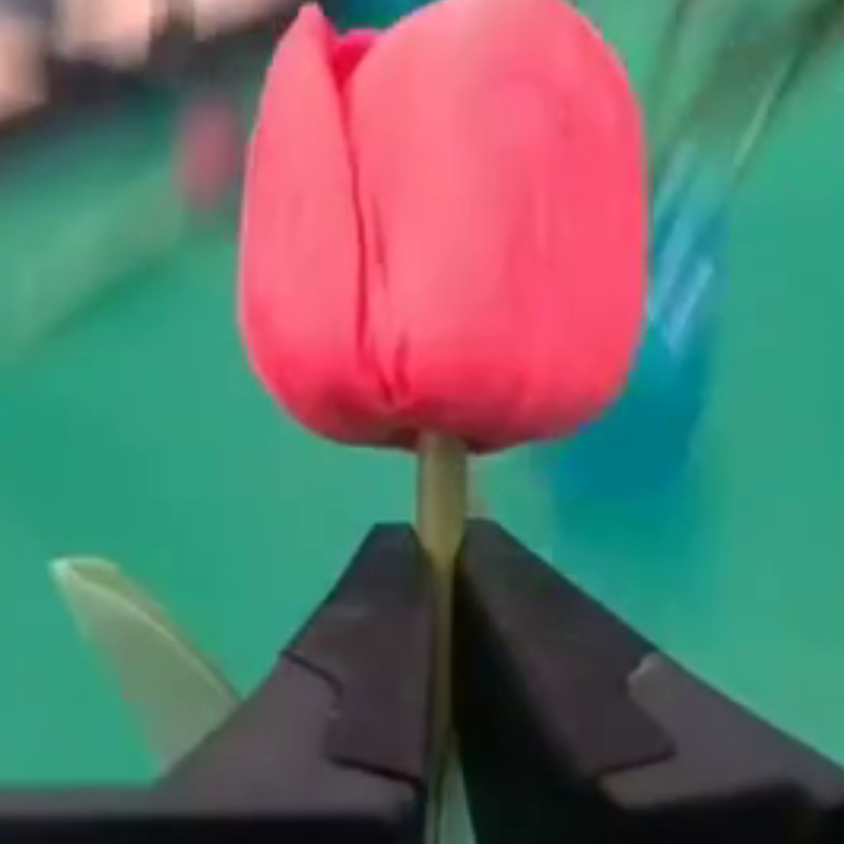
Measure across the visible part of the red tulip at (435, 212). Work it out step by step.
True size ~ 3.9 cm
Edge pixels: (242, 212), (645, 212)
Size in the image = 645 - 242 = 403 px
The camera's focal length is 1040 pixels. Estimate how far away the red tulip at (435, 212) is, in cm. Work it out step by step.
Depth = focal length * true size / size in the image = 1040 * 3.9 / 403 = 10.1 cm
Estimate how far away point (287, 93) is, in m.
0.101
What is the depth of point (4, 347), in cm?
54.9
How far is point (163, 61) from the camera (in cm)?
64.1
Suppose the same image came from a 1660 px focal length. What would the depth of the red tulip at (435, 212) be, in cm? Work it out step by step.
Depth = focal length * true size / size in the image = 1660 * 3.9 / 403 = 16.1 cm
